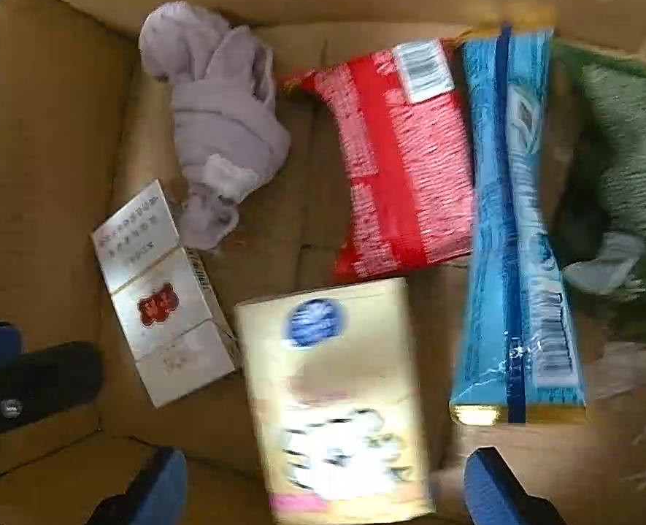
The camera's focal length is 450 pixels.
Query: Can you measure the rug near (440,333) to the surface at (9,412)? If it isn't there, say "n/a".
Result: n/a
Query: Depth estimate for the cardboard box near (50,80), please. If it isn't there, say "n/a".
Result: 17.8 cm
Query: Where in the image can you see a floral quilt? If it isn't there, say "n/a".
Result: n/a
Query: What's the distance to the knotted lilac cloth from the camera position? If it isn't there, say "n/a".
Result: 16.5 cm
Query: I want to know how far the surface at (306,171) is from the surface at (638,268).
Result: 14.3 cm
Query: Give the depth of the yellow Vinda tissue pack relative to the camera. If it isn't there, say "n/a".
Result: 14.7 cm
